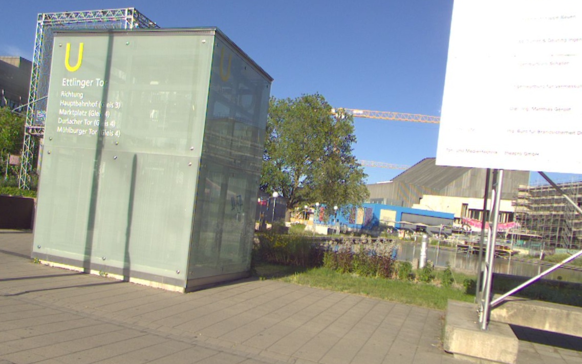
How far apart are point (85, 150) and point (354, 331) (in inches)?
219

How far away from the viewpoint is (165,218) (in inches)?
324

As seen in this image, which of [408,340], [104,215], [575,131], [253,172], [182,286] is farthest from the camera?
[253,172]

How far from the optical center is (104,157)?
28.5 feet

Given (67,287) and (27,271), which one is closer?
(67,287)

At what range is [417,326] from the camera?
7867mm

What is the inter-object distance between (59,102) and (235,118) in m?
3.26

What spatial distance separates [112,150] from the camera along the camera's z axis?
341 inches

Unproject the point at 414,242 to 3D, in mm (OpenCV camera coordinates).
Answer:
(17056, 8312, 72386)

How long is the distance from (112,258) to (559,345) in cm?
723

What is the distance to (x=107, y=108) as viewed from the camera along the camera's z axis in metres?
8.75

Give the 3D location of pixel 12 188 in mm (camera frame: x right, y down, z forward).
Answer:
(-13075, 250, 22548)

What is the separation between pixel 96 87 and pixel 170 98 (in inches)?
62.1

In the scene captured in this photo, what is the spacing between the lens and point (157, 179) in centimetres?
833

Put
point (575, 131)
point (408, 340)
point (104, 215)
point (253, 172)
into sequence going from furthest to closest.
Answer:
point (253, 172), point (104, 215), point (408, 340), point (575, 131)

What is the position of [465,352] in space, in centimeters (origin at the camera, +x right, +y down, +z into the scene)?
(209, 199, 622)

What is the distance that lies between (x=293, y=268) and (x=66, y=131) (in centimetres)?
665

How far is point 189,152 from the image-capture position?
26.9 ft

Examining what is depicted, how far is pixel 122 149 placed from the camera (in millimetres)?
8610

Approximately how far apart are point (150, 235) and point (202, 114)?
6.98 ft

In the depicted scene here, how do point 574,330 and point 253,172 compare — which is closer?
point 574,330

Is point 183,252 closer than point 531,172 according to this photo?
No

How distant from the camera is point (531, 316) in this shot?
23.3 feet
